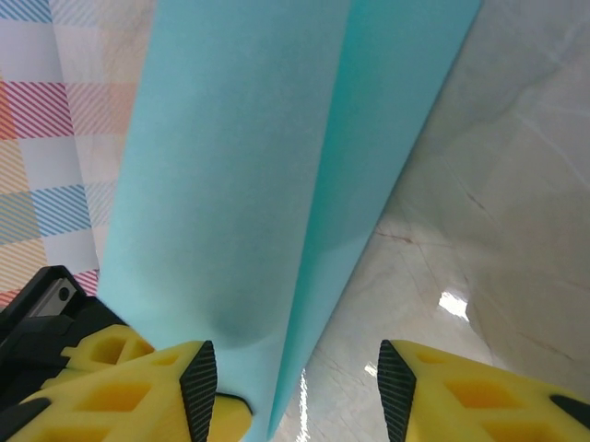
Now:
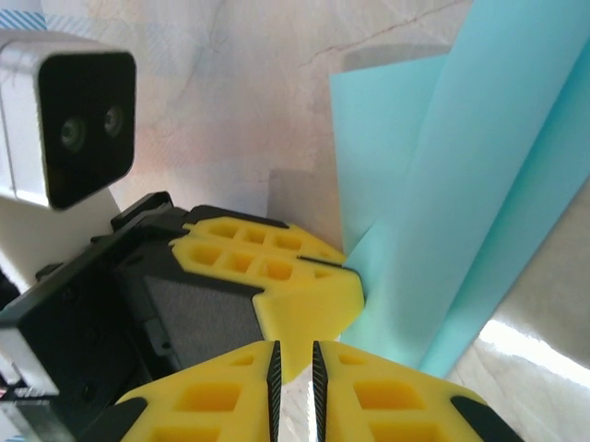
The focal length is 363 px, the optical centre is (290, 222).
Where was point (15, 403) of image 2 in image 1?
out of view
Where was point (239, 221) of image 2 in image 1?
moved
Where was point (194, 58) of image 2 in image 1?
out of view
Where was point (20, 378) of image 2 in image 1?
out of view
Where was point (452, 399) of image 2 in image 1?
on the gripper
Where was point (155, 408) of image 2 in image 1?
on the gripper
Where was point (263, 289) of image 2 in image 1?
moved
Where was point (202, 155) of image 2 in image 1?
hidden
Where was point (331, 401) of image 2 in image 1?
on the gripper
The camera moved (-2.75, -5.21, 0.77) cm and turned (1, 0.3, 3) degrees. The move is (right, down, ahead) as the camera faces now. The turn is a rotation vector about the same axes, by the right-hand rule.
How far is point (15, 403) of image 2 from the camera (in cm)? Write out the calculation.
In image 1: out of view, so can't triangulate
Depth by eye ≈ 9.9 cm
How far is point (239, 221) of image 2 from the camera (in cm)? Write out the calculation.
In image 1: it moved, so can't triangulate
Depth by eye ≈ 14.1 cm
